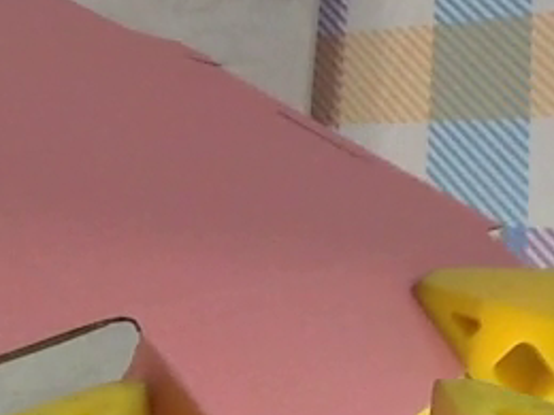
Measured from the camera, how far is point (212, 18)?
58.9cm

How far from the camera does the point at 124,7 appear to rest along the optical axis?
51.8cm

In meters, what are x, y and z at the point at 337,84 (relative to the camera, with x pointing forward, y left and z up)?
(0.774, -0.057, 0.116)

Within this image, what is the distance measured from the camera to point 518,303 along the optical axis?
0.159 meters

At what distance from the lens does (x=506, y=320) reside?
0.159 m

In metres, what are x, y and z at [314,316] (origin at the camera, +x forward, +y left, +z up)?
(0.148, -0.006, -0.018)

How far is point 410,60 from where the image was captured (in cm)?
73.5

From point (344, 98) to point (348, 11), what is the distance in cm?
8.5

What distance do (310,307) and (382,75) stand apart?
2.038ft

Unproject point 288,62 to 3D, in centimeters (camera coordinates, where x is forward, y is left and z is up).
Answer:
(66.9, -0.9, 11.8)

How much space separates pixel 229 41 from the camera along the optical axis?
0.606 m

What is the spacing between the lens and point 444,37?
0.718m

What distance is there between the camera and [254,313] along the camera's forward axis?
14.0 centimetres

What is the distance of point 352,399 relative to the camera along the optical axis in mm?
132
